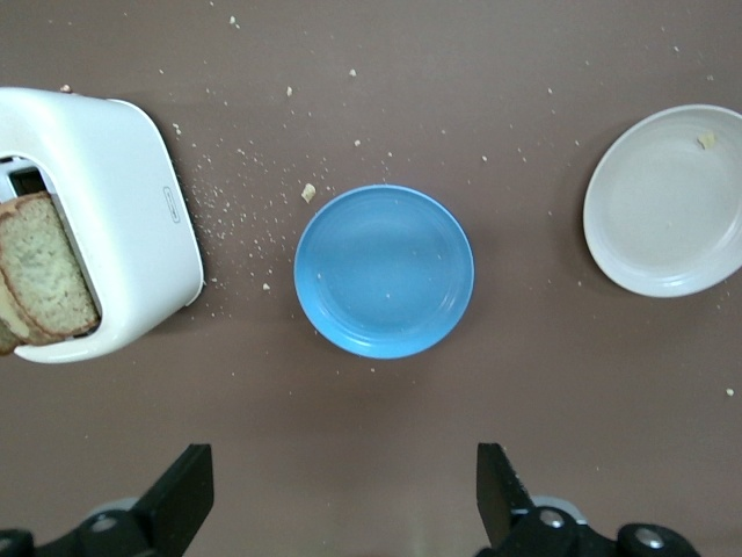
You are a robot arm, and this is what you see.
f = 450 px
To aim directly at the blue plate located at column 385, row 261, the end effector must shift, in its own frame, up.
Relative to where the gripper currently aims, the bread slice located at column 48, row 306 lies 239 millimeters to the left and 29 millimeters up.
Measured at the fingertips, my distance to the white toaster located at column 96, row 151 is 340 millimeters.
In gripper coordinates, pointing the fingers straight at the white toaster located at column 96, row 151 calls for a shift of 217 millimeters to the left and 152 millimeters up.
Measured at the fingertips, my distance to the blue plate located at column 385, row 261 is 358 millimeters.
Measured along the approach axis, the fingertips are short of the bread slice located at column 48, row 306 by 178 millimeters.
